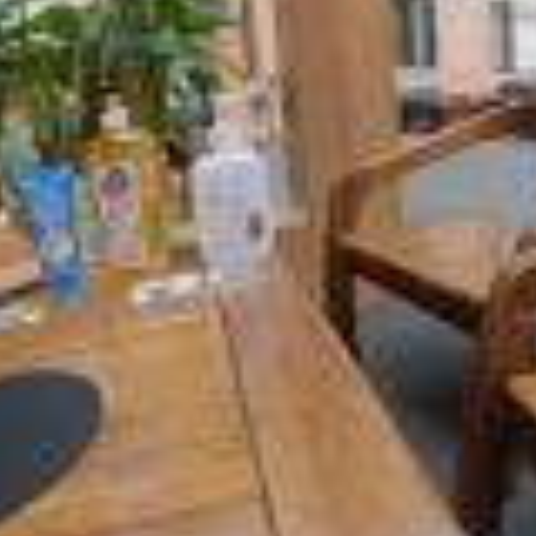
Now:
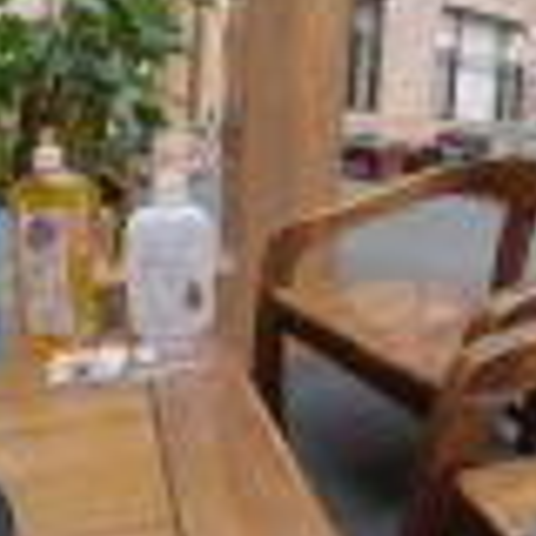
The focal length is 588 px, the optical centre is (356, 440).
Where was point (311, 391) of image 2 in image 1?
[385, 333]
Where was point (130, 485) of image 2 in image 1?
[201, 368]
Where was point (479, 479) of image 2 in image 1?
[526, 381]
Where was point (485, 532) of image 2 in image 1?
[533, 427]
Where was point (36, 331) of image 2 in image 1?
[117, 266]
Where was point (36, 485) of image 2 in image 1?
[121, 375]
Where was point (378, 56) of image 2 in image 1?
[431, 13]
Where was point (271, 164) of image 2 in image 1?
[329, 120]
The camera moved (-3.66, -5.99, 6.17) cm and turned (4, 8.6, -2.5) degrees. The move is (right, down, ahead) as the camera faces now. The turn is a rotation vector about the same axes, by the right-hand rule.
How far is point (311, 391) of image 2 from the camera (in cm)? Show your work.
Same point in image 1: (385, 333)
Lens distortion: small
With the camera's turn undone = (385, 333) rotated by (-4, -8.6, 2.5) degrees = (300, 374)
Parallax in y = 374 − 391 = -17 px
Pixels from centre = 374 − 440 = -66 px
Depth = (focal length × move down − pixels from centre × move ahead) / parallax = (588 × (-5.99) − (-66) × 6.17) / (-17) = (-3522.12 − (-407.22)) / (-17) = -3114.9 / (-17) = 183.2 cm
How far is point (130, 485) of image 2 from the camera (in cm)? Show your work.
Same point in image 1: (201, 368)
Lens distortion: too large to triangulate
Estimated depth ≈ 35.2 cm
